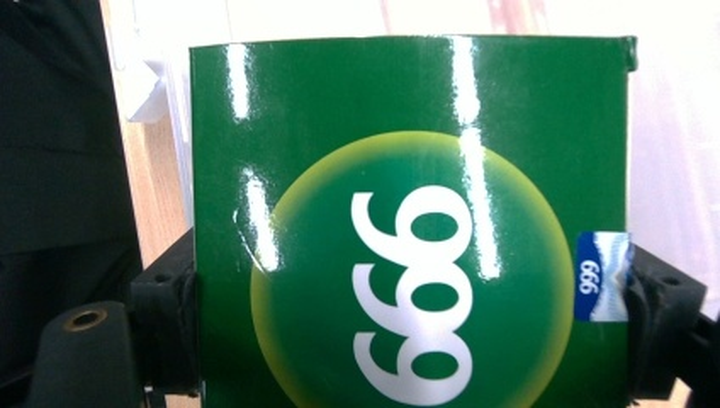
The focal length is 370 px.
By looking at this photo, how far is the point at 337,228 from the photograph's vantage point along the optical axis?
65 mm

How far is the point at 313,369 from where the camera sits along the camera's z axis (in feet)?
0.223

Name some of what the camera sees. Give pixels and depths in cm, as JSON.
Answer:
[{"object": "green box", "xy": [408, 221], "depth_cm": 6.5}]

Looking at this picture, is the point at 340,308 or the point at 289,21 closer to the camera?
the point at 340,308

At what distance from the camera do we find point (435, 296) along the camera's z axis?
6.6 cm

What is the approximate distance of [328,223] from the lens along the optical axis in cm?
6.5

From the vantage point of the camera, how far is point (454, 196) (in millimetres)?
64

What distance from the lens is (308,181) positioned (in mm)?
65

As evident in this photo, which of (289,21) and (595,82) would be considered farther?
(289,21)

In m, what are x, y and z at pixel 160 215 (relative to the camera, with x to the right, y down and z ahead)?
(-0.111, 0.006, 0.207)

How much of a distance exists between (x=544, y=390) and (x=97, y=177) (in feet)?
0.861

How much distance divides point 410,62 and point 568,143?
1.22 inches

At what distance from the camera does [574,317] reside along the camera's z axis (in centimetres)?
6.7

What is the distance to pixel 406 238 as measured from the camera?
0.065 metres

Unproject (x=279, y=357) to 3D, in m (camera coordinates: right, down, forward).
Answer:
(-0.015, 0.028, 0.068)
